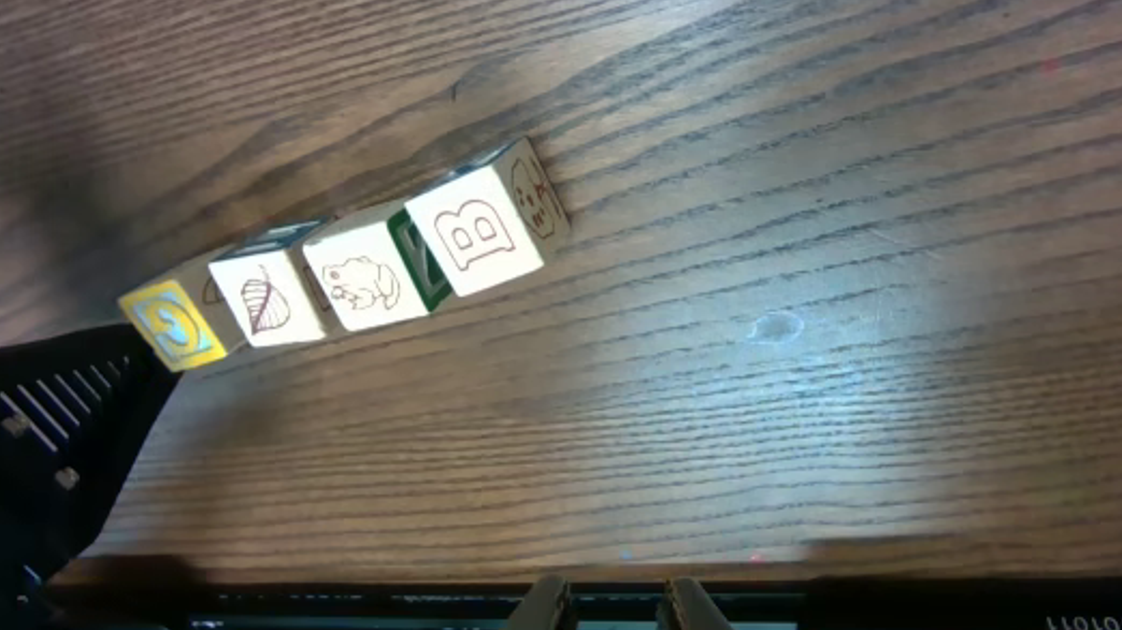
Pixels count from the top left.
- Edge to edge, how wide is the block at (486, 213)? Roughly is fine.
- Roughly 4 cm
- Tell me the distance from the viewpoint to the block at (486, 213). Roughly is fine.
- Roughly 18 cm
